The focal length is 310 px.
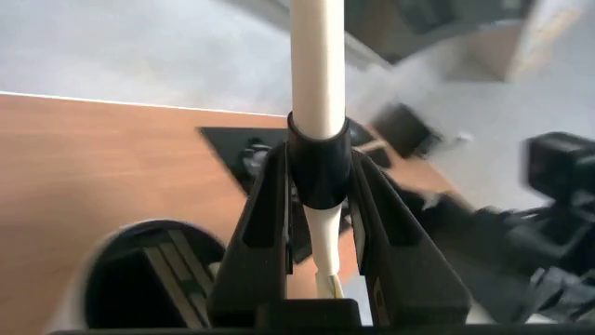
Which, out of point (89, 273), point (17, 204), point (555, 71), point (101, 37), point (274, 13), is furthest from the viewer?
point (555, 71)

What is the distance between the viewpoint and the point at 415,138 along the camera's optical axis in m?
1.69

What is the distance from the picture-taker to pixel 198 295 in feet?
0.83

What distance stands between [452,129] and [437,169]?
28.7 centimetres

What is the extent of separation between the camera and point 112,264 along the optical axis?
22.6cm

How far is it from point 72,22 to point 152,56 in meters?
0.15

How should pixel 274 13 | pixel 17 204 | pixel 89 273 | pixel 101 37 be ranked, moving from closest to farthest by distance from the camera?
pixel 89 273
pixel 17 204
pixel 101 37
pixel 274 13

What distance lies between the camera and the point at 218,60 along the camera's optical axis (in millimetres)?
727

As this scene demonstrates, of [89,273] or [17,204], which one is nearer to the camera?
[89,273]

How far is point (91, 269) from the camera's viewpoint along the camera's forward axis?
0.21 meters

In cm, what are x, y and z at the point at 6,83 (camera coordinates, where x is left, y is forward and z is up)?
(48.2, 49.4, 14.6)

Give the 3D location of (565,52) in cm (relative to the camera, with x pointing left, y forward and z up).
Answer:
(-154.5, 169.4, 67.9)

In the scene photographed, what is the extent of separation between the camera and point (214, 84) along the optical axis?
786 mm

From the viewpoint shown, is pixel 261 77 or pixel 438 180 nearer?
pixel 261 77

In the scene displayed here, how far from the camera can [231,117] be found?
89.6cm

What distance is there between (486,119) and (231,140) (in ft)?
5.95

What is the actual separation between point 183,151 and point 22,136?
27.5cm

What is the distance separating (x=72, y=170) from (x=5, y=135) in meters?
0.10

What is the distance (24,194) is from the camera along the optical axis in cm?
40.1

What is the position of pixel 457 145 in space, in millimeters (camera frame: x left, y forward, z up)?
(-1094, 2023, 173)

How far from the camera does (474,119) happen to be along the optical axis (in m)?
1.96

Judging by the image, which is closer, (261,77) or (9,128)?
(9,128)

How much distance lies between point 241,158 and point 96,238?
0.40 meters
